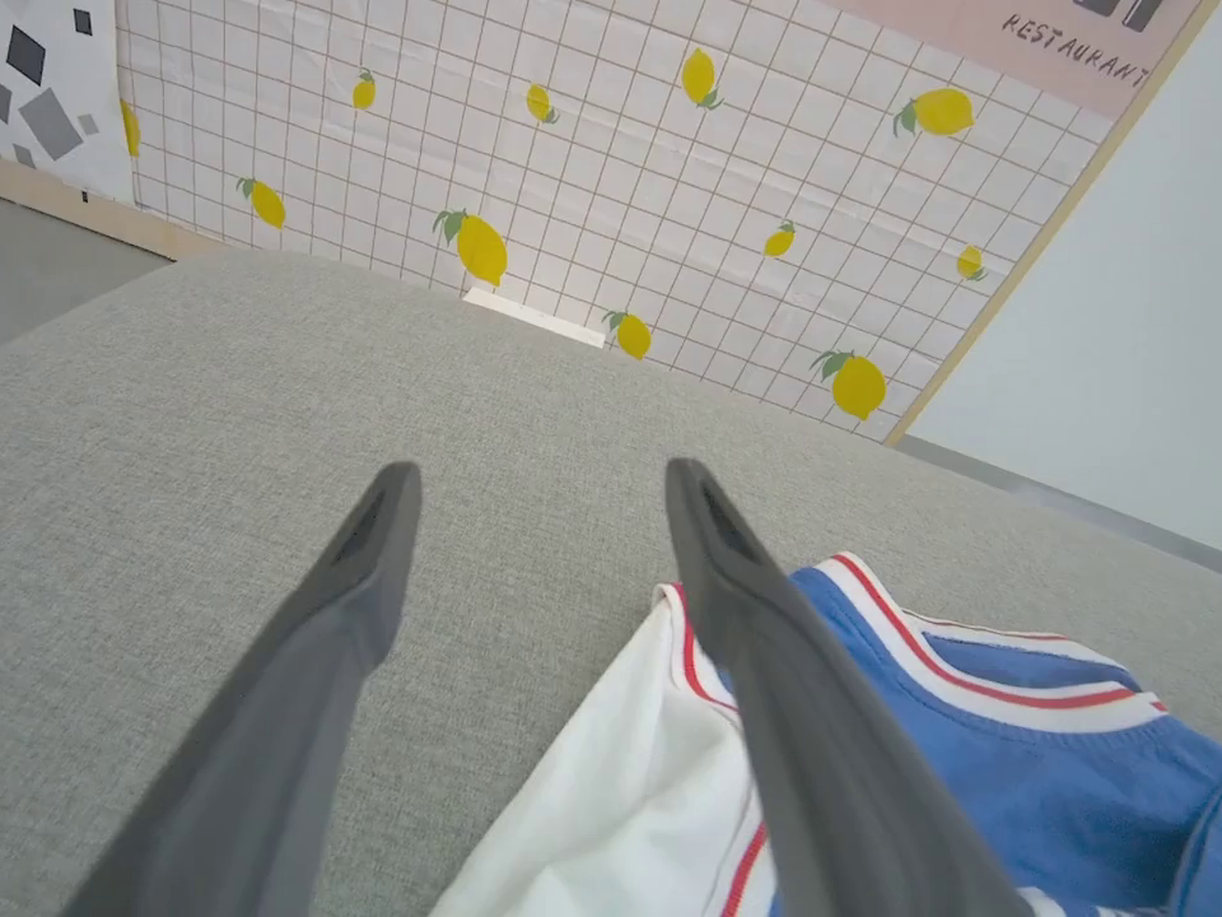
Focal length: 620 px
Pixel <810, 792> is 13cm above the table.
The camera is 19cm above the table.
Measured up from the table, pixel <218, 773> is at 12cm.
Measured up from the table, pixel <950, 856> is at 14cm.
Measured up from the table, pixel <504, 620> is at 0cm.
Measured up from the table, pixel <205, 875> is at 12cm.
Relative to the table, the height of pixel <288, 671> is 12cm.
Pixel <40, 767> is 0cm above the table.
